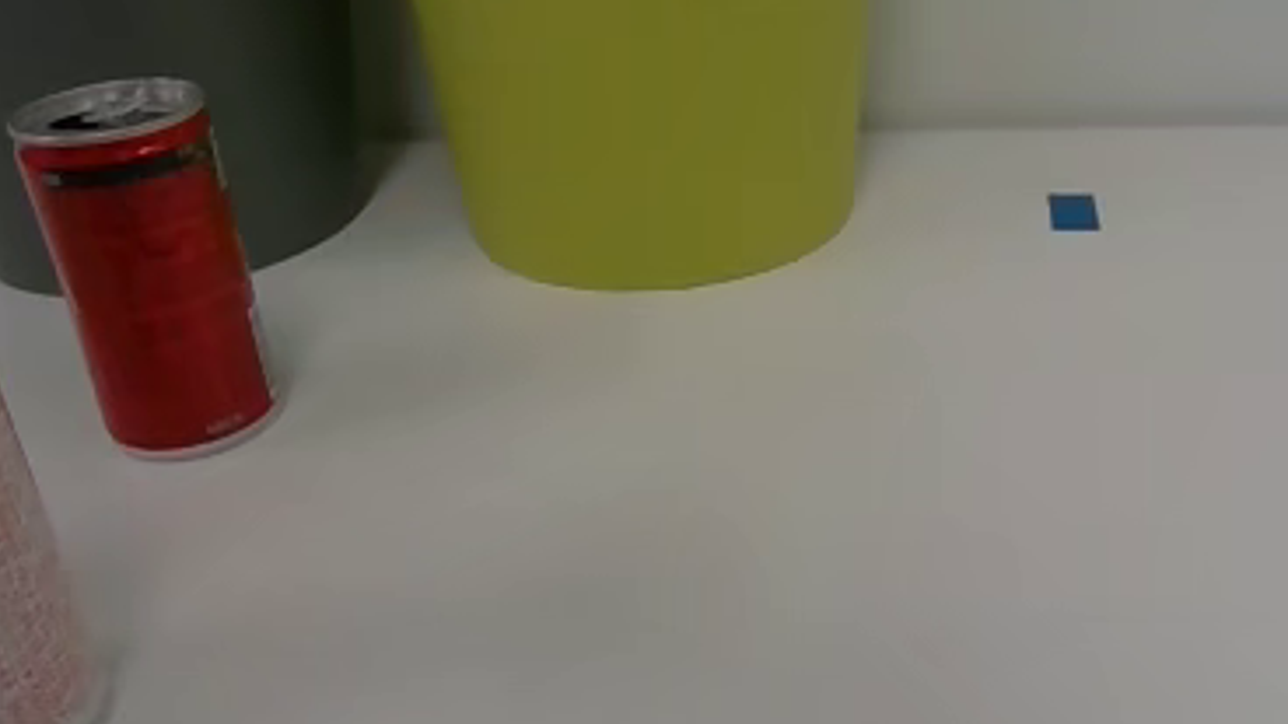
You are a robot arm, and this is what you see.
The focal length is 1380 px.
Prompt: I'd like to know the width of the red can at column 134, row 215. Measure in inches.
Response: Probably around 1.9 inches.

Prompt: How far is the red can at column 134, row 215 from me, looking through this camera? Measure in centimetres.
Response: Roughly 38.1 centimetres.

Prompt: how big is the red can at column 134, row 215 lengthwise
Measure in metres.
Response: I'd put the red can at column 134, row 215 at 0.113 metres.

